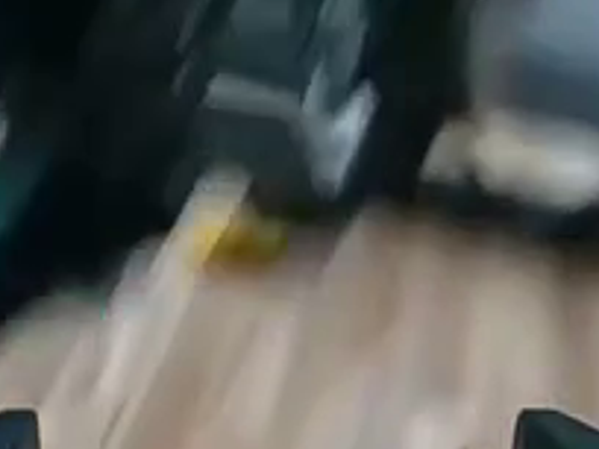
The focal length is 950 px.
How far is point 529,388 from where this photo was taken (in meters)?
0.667

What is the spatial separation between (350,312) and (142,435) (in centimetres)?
19.6

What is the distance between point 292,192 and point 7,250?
1.908ft

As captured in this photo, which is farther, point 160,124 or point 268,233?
point 268,233

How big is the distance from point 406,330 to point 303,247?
10.8 cm

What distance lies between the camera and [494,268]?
774 millimetres

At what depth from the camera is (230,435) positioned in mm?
583

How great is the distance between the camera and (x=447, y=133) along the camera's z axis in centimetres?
89.3

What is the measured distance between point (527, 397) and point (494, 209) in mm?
193

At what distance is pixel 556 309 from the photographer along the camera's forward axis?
74.6 cm

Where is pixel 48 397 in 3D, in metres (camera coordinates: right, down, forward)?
(-0.157, 0.108, 0.577)

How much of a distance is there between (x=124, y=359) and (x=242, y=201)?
206 mm

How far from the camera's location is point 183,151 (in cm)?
24.0

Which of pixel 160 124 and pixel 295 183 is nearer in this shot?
pixel 160 124

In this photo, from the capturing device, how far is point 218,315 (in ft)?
2.192

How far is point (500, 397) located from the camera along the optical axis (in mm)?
657

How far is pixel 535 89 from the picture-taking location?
9.602ft

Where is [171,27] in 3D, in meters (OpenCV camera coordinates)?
(-0.034, -0.052, 0.254)

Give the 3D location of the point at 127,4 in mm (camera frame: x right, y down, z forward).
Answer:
(-44, -56, 242)

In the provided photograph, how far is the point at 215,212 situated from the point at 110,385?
20.7cm
